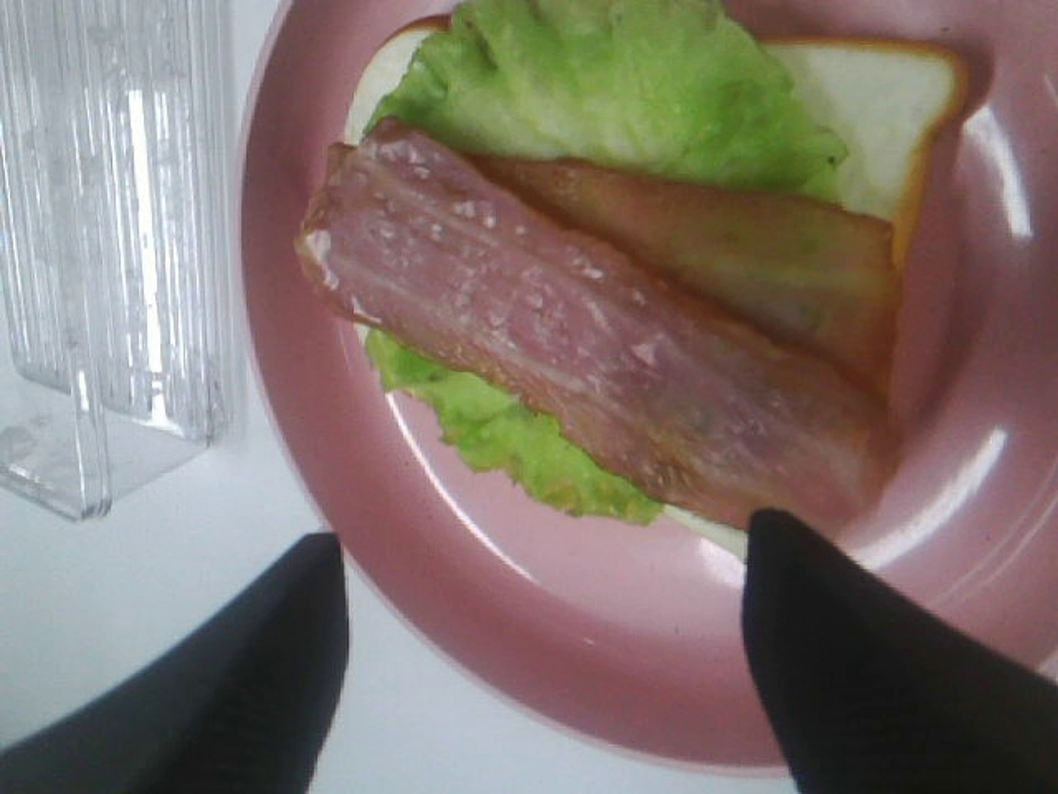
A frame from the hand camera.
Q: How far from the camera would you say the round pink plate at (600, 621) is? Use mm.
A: Depth: 216 mm.
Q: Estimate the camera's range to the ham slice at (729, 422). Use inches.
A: Its depth is about 6.2 in.
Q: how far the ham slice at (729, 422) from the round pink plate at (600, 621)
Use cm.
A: The distance is about 8.3 cm.
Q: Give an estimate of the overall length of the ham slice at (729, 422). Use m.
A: 0.134 m end to end.
